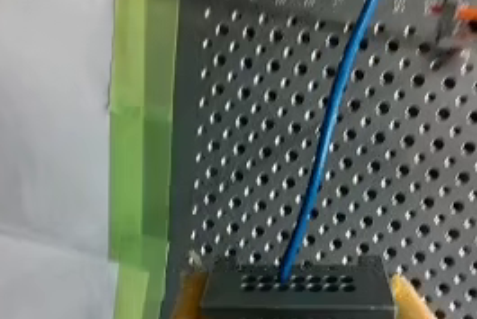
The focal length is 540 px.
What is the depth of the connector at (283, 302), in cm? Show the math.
Physical span ≈ 4.0 cm
Opposite edges: (202, 302), (393, 302)
Span in pixels = 393 − 202 = 191 px
Depth = focal length × physical span / span in pixels = 540 × 4.0 / 191 = 11.3 cm
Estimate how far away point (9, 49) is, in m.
0.425
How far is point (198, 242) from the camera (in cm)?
42.2
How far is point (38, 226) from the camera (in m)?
0.452
